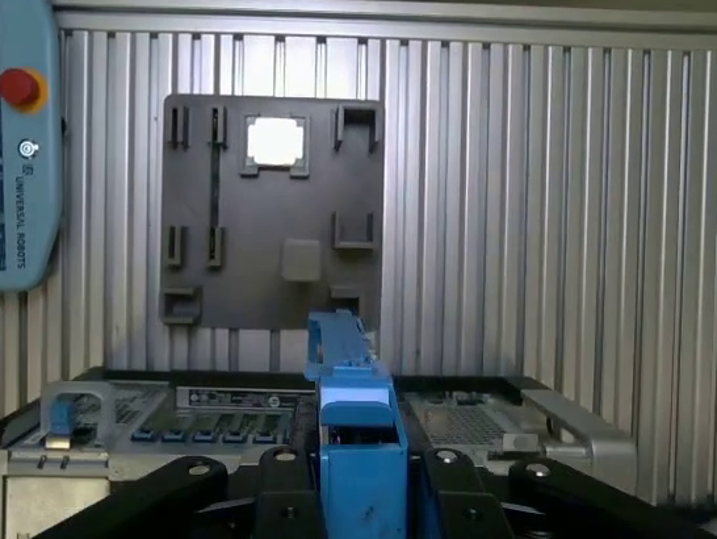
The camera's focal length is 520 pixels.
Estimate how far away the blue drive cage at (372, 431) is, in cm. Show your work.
True size ≈ 2.0 cm
Opposite edges: (319, 439), (403, 428)
Apparent size = √((403 - 319)² + (439 - 428)²) = 85 px
Distance from the camera = focal length × true size / apparent size = 520 × 2.0 / 85 = 12.2 cm
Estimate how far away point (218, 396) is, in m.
0.473
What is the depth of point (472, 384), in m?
0.482
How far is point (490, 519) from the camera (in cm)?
8.3
